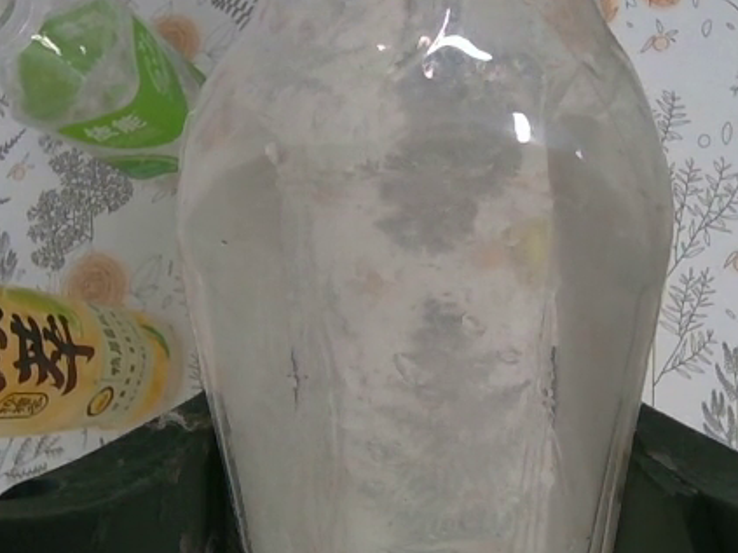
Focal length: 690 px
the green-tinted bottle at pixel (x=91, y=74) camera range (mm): 279
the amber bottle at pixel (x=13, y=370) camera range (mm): 255
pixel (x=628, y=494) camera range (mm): 84
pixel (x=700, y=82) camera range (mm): 327
